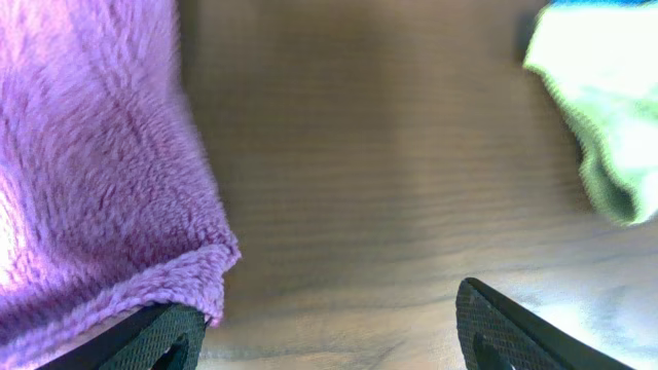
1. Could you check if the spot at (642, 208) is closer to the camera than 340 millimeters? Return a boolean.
true
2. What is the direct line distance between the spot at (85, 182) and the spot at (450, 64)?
167 millimeters
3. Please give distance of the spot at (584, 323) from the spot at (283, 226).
177 millimeters
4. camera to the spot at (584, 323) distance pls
182 millimeters
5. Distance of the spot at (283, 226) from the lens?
130 millimeters
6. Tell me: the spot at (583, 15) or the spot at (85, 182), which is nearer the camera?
the spot at (85, 182)
